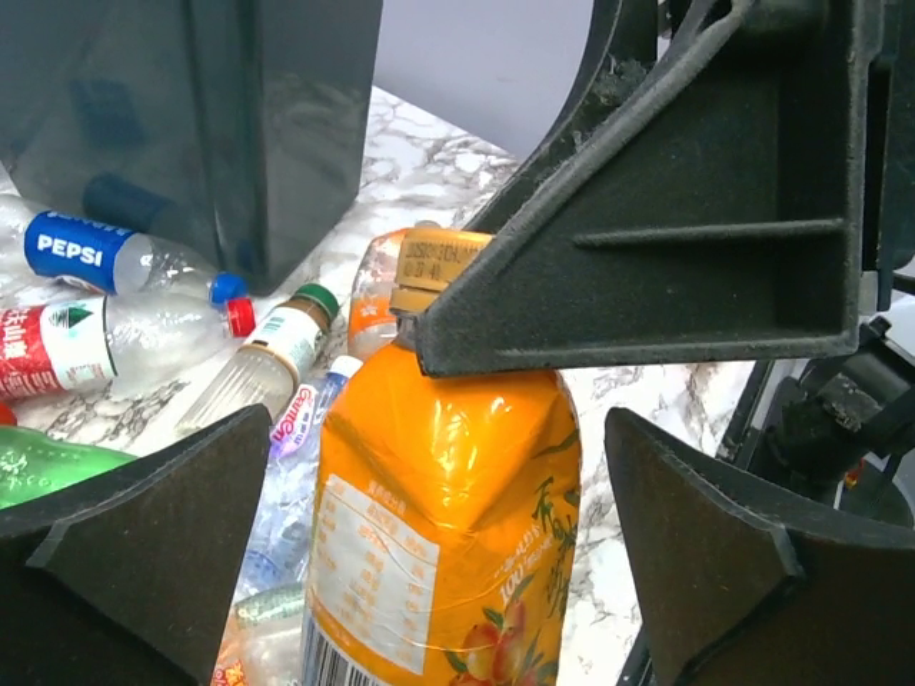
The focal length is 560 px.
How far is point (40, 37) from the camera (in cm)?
37.0
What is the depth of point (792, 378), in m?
0.569
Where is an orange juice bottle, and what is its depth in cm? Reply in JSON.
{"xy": [449, 485], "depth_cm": 10.4}
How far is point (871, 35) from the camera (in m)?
0.094
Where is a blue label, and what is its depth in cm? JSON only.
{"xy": [65, 246], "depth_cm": 44.6}
